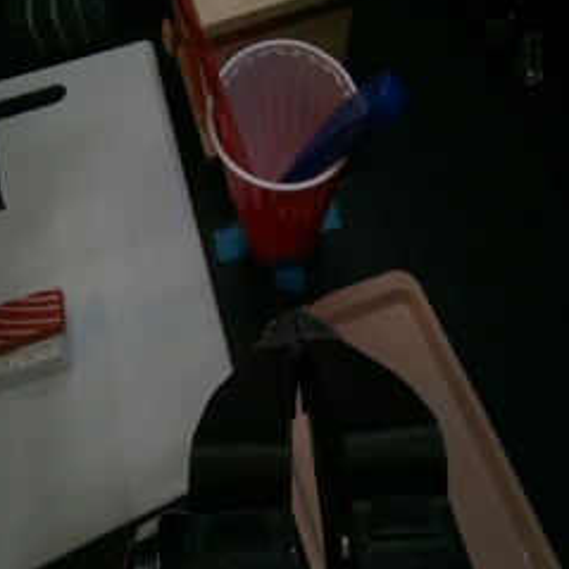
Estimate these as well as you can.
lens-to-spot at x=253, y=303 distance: 12.2 in
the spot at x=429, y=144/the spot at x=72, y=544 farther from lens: the spot at x=429, y=144
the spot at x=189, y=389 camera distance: 10.9 in
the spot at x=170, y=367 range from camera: 11.1 in
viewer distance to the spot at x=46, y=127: 14.1 in
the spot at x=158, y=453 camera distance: 10.3 in
